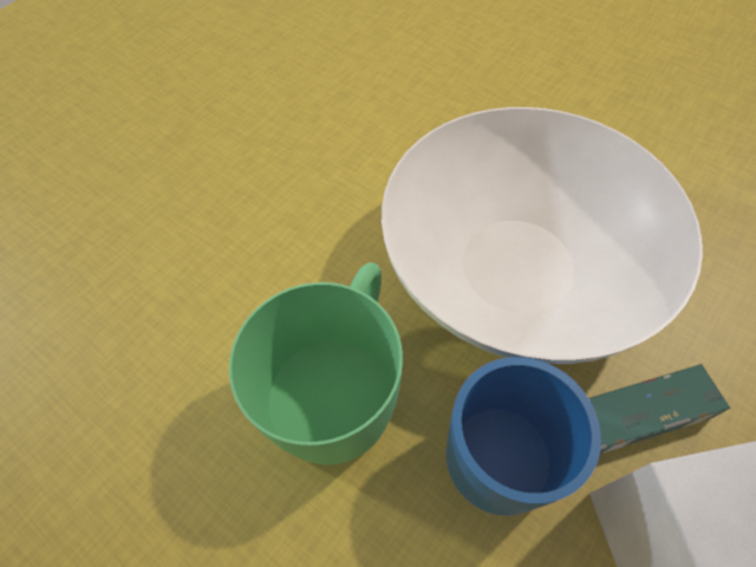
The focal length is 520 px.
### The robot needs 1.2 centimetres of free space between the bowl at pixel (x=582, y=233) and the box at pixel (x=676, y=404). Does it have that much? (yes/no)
Yes.

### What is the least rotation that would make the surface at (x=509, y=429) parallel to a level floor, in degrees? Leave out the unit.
0

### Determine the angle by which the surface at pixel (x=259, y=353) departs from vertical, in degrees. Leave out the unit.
4

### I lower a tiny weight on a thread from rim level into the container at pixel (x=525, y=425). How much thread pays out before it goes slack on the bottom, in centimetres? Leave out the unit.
6.8

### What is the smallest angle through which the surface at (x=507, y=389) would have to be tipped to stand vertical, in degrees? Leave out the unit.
2

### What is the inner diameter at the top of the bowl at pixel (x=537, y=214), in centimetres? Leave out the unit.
19.3

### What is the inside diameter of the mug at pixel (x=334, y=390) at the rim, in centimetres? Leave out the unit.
8.7

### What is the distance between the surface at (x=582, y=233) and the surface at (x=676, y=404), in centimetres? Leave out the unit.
13.5

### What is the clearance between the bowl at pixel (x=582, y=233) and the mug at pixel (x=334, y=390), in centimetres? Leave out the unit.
0.8

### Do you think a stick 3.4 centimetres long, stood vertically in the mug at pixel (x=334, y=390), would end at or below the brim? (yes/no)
Yes.

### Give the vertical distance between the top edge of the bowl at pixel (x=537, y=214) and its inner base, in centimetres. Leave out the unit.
5.9

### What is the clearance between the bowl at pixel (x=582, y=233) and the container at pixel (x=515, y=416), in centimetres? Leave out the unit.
0.6

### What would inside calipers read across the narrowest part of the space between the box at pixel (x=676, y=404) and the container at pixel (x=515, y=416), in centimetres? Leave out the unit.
0.6

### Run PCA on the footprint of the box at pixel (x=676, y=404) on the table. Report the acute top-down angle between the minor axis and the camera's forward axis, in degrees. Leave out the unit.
16

